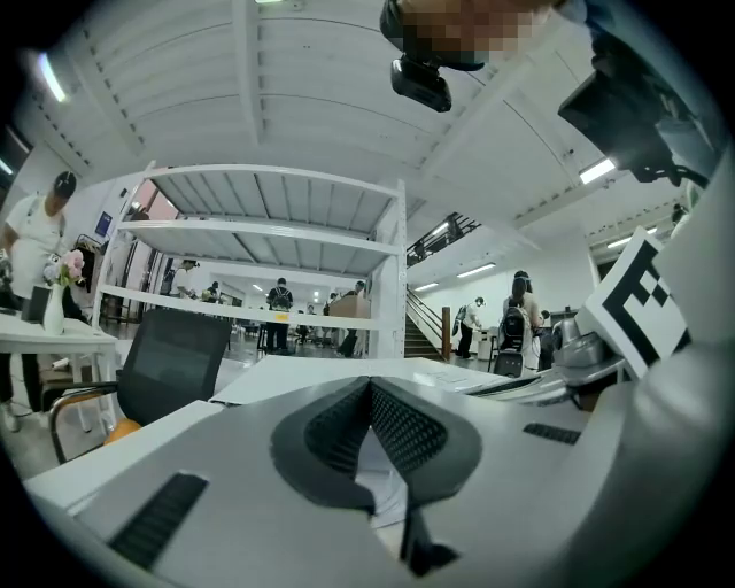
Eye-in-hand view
what is distance of the spot at pixel (378,137) to the camera
1) 216.7cm 2) 324.7cm 3) 144.6cm
=> 3
Which one's nearer, the spot at pixel (329,418) or the spot at pixel (221,346)?
1) the spot at pixel (329,418) 2) the spot at pixel (221,346)
=> 1
How far is the spot at pixel (221,346) away from the spot at pixel (350,264)?
1) 47.3cm 2) 189.8cm 3) 94.8cm
=> 3
Estimate the camera's range to the spot at pixel (260,156).
1) 222.7cm 2) 141.7cm 3) 350.0cm
=> 2
The spot at pixel (350,264) — depth?
1) 255.0cm 2) 365.0cm 3) 124.4cm 4) 178.1cm
=> 3
Q: distance between the spot at pixel (329,418) and the spot at pixel (378,137)?
1) 139.6cm 2) 56.4cm 3) 219.8cm 4) 88.7cm
=> 3
